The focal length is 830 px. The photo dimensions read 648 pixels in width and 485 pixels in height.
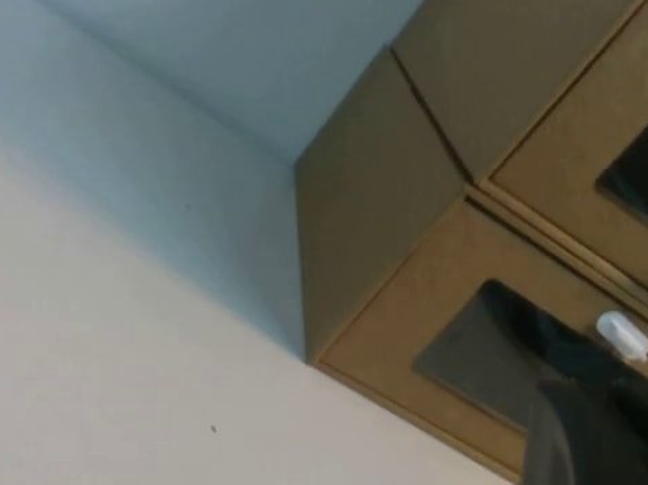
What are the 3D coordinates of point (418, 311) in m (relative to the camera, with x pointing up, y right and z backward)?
(-0.036, 0.050, -0.438)

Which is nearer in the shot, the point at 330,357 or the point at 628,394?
the point at 628,394

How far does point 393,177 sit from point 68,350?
0.244 metres

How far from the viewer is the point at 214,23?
64.7 cm

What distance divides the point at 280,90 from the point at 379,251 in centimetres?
26.7

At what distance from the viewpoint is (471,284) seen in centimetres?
43.4

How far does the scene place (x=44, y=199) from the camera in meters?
0.401

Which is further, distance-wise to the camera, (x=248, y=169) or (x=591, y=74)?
(x=248, y=169)

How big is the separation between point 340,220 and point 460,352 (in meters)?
0.129

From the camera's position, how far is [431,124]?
0.498 m

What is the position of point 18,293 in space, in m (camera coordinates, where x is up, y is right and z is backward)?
(-0.020, -0.121, -0.327)

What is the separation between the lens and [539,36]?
443 mm

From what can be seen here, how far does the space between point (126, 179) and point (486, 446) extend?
0.261 meters

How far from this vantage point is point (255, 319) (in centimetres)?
44.3

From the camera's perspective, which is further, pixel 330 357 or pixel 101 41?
pixel 101 41

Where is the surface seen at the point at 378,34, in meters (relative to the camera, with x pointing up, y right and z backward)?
(0.165, 0.043, -0.667)

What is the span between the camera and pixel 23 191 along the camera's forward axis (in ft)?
1.294

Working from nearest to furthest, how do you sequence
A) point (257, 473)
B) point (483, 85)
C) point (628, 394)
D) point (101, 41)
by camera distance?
point (628, 394) → point (257, 473) → point (483, 85) → point (101, 41)

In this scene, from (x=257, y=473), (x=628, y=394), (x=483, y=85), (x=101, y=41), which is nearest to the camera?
(x=628, y=394)

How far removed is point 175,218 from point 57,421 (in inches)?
8.36

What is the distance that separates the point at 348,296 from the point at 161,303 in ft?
0.369

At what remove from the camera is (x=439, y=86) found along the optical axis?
528 mm

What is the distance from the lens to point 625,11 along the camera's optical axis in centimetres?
38.4
